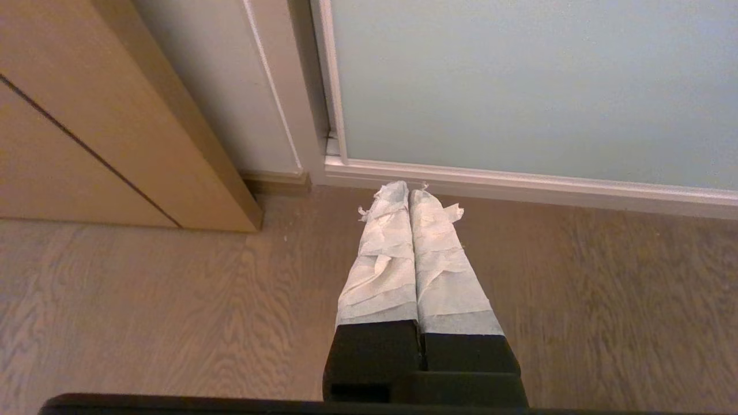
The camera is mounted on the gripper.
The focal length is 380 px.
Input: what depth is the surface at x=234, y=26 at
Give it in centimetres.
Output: Approximately 45.1 centimetres.
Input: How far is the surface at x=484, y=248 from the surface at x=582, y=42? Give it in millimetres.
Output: Approximately 418 millimetres.
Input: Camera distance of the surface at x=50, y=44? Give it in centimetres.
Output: Approximately 34.8 centimetres.
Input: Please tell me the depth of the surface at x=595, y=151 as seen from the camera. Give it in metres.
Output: Approximately 0.670 metres.
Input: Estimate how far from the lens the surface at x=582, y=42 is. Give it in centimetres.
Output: Approximately 46.6 centimetres.
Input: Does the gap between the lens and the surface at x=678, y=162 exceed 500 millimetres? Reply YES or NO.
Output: YES.
